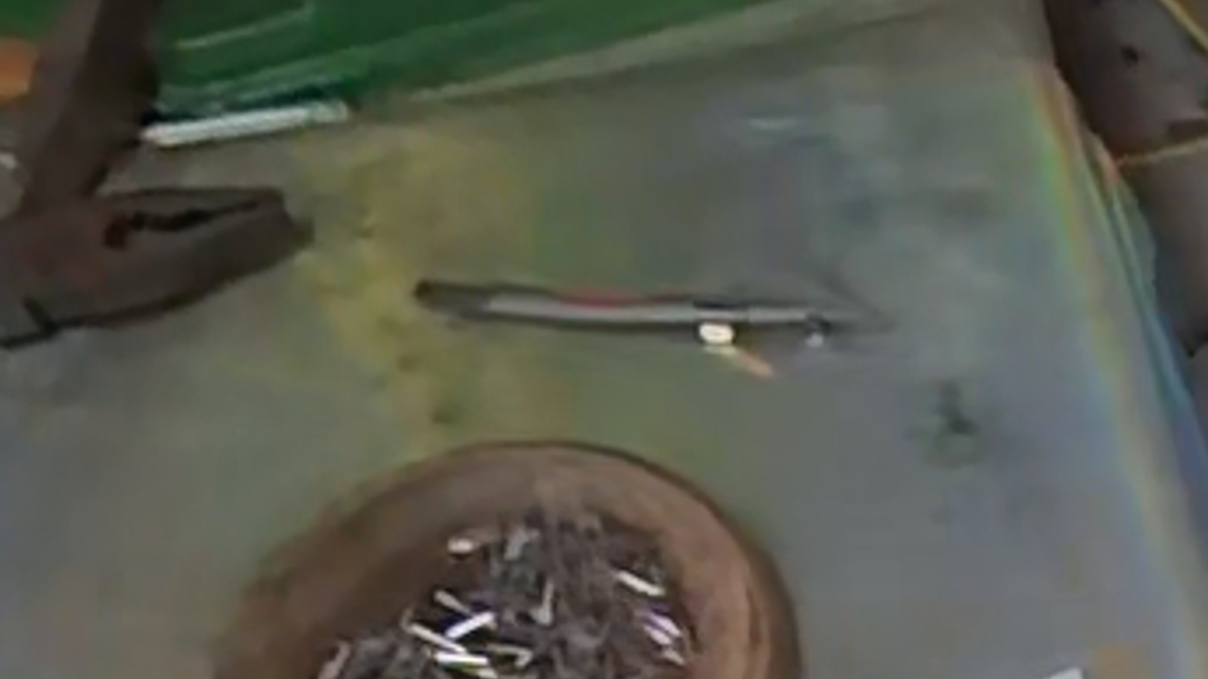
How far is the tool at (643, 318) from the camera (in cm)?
46.7
